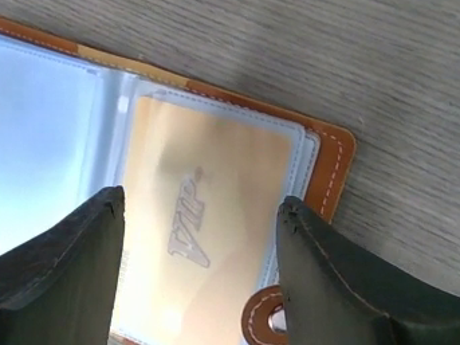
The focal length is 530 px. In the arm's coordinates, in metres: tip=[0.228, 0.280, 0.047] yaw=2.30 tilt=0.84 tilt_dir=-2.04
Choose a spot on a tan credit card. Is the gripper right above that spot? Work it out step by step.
Tan credit card: pixel (203, 173)
Where the gripper would land: (224, 192)
Gap right in the picture ≈ -0.008 m
Gap up in the picture ≈ 0.006 m
Picture right, in the arm's axes = (cos(yaw), sin(yaw)) = (cos(2.30), sin(2.30)) = (-0.666, 0.746)
Picture up, in the arm's axes = (-sin(yaw), cos(yaw)) = (-0.746, -0.666)
Move = gap right * picture right + gap up * picture up = -0.008 * (-0.666, 0.746) + 0.006 * (-0.746, -0.666) = (0.001, -0.010) m
Goal = tip + move = (0.228, 0.280) + (0.001, -0.010) = (0.229, 0.270) m
Length of the move = sqrt(0.001^2 + (-0.010)^2) = 0.010 m
Lined up (within 0.02 m)? 0.010 < 0.02, so yes
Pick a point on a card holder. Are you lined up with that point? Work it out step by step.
Card holder: pixel (48, 120)
Where the gripper would land: (224, 192)
Gap right in the picture ≈ -0.068 m
Gap up in the picture ≈ 0.022 m
Picture right, in the arm's axes = (cos(yaw), sin(yaw)) = (cos(2.30), sin(2.30)) = (-0.666, 0.746)
Picture up, in the arm's axes = (-sin(yaw), cos(yaw)) = (-0.746, -0.666)
Move = gap right * picture right + gap up * picture up = -0.068 * (-0.666, 0.746) + 0.022 * (-0.746, -0.666) = (0.029, -0.065) m
Goal = tip + move = (0.228, 0.280) + (0.029, -0.065) = (0.257, 0.215) m
Length of the move = sqrt(0.029^2 + (-0.065)^2) = 0.071 m
Lined up (within 0.02 m)? 0.071 >= 0.02, so no
